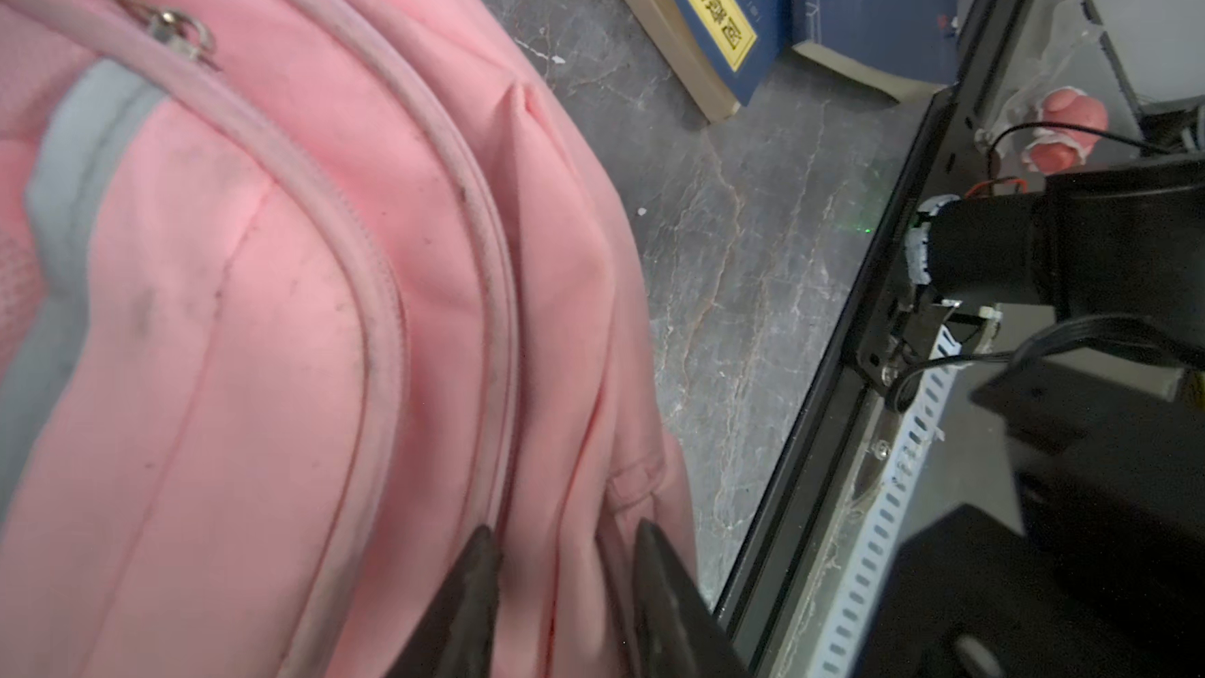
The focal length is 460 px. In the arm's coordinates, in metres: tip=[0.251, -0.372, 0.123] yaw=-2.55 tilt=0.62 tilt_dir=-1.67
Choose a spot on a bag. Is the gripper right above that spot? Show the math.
Bag: at (157, 203)
Going straight down, the gripper lands at: (558, 540)
Error right in the image ≈ -0.070 m
Error up in the image ≈ 0.065 m
Image right, in the arm's axes = (cos(yaw), sin(yaw)) = (cos(-2.55), sin(-2.55)) = (-0.830, -0.558)
Image up, in the arm's axes = (-sin(yaw), cos(yaw)) = (0.558, -0.830)
Move = error right × image right + error up × image up = -0.070 × (-0.830, -0.558) + 0.065 × (0.558, -0.830) = (0.094, -0.015) m
Goal = tip + move = (0.251, -0.372) + (0.094, -0.015) = (0.345, -0.387) m
Distance to move = √(0.094² + (-0.015)²) = 0.095 m
Lined up (within 0.02 m)? 0.095 ≥ 0.02, so no
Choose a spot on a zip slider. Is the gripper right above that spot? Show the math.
Zip slider: at (171, 24)
Going straight down, the gripper lands at: (558, 540)
Error right in the image ≈ -0.070 m
Error up in the image ≈ 0.097 m
Image right, in the arm's axes = (cos(yaw), sin(yaw)) = (cos(-2.55), sin(-2.55)) = (-0.830, -0.558)
Image up, in the arm's axes = (-sin(yaw), cos(yaw)) = (0.558, -0.830)
Move = error right × image right + error up × image up = -0.070 × (-0.830, -0.558) + 0.097 × (0.558, -0.830) = (0.112, -0.041) m
Goal = tip + move = (0.251, -0.372) + (0.112, -0.041) = (0.363, -0.413) m
Distance to move = √(0.112² + (-0.041)²) = 0.119 m
Lined up (within 0.02 m)? 0.119 ≥ 0.02, so no
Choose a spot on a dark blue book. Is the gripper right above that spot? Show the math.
Dark blue book: at (875, 24)
Going straight down, the gripper lands at: (558, 540)
Error right in the image ≈ 0.234 m
Error up in the image ≈ 0.191 m
Image right, in the arm's axes = (cos(yaw), sin(yaw)) = (cos(-2.55), sin(-2.55)) = (-0.830, -0.558)
Image up, in the arm's axes = (-sin(yaw), cos(yaw)) = (0.558, -0.830)
Move = error right × image right + error up × image up = 0.234 × (-0.830, -0.558) + 0.191 × (0.558, -0.830) = (-0.088, -0.289) m
Goal = tip + move = (0.251, -0.372) + (-0.088, -0.289) = (0.163, -0.661) m
Distance to move = √((-0.088)² + (-0.289)²) = 0.302 m
Lined up (within 0.02 m)? 0.302 ≥ 0.02, so no
